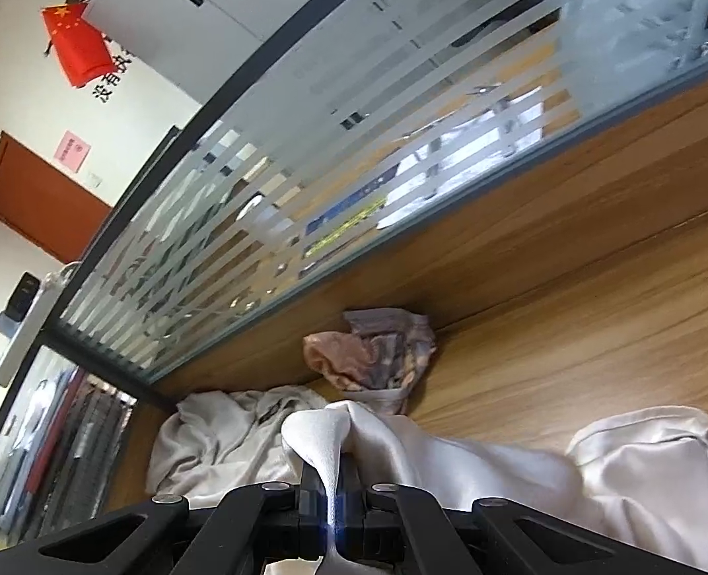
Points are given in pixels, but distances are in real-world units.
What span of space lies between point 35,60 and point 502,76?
3054mm

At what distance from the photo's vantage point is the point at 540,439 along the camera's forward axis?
1.273 ft

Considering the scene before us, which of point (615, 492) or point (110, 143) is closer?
point (615, 492)

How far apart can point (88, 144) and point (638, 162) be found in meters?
3.145

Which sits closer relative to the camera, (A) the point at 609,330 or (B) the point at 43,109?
(A) the point at 609,330

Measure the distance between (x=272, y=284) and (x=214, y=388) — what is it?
11.10 inches

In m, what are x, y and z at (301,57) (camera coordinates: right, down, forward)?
(-0.038, -0.178, 0.351)

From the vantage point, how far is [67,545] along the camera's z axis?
0.197 ft

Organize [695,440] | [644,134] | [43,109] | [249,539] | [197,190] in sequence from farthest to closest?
[43,109], [197,190], [644,134], [695,440], [249,539]

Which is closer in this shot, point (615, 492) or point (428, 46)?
point (615, 492)

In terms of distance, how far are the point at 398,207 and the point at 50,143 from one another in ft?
10.394

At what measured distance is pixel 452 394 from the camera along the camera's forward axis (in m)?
0.493

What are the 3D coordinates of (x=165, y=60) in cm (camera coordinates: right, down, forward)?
(-82.7, -104.6, 194.9)

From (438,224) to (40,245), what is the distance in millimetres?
3887

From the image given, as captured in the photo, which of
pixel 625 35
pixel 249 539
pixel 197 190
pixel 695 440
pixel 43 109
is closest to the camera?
pixel 249 539

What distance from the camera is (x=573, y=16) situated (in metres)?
0.298

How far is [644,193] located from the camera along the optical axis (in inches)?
15.16

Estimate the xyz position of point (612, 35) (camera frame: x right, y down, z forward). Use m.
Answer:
(0.195, -0.196, 0.302)

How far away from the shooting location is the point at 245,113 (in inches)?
15.58

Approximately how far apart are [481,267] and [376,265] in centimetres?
10.7

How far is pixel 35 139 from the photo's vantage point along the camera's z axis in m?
2.696

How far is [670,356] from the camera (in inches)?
13.38

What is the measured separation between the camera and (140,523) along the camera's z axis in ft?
0.238
